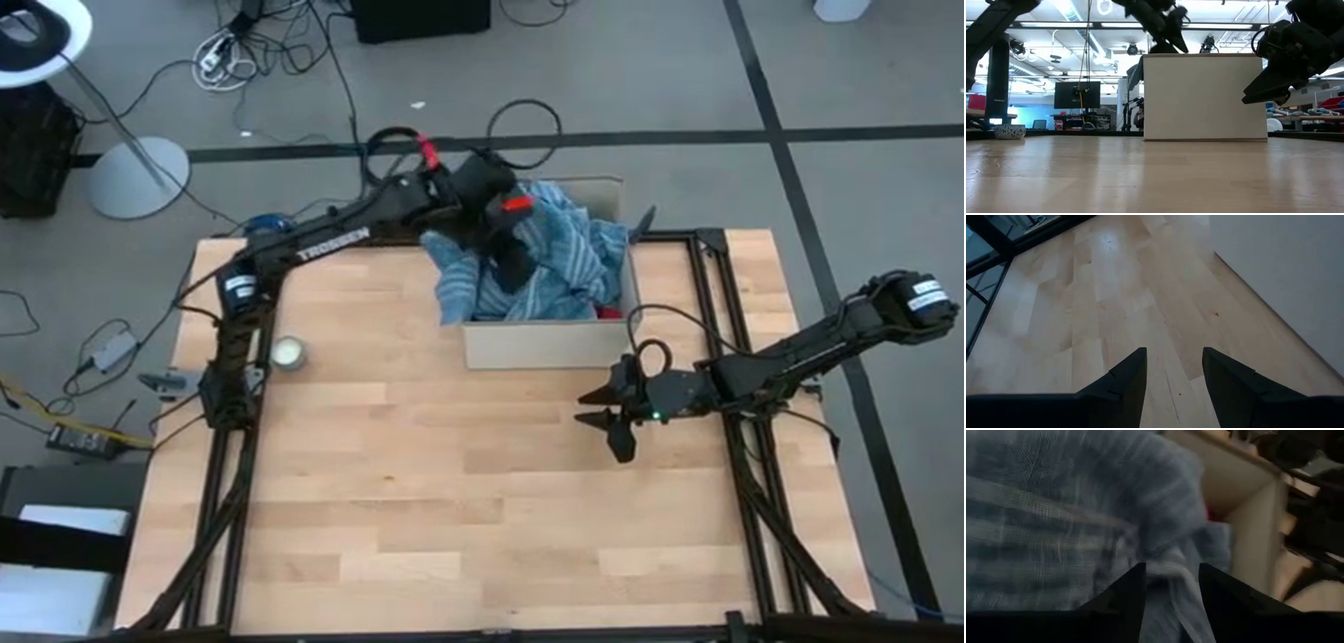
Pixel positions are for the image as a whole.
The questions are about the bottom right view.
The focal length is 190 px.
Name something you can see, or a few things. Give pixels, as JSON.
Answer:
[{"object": "striped cloth", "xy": [1073, 518]}]

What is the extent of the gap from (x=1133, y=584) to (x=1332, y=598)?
53.0cm

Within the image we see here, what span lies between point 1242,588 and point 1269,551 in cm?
14.1

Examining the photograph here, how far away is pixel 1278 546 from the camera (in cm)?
18.4

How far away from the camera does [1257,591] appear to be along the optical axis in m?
0.070

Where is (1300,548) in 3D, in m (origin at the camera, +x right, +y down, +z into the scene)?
(0.211, 0.016, 0.276)

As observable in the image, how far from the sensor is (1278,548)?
0.183m

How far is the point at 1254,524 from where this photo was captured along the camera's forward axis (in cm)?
22.9

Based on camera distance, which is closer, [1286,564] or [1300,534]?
[1300,534]

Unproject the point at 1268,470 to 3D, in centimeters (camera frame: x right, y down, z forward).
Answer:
(12.7, -7.6, 21.4)

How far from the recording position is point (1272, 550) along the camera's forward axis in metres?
0.188

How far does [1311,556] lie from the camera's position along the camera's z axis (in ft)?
0.905

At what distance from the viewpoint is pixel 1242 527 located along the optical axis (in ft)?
0.818

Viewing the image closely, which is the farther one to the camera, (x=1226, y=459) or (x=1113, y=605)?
(x=1226, y=459)

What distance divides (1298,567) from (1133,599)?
0.471 metres

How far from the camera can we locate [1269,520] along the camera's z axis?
0.207m

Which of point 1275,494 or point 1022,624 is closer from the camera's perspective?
point 1022,624

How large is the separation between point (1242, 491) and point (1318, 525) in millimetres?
121
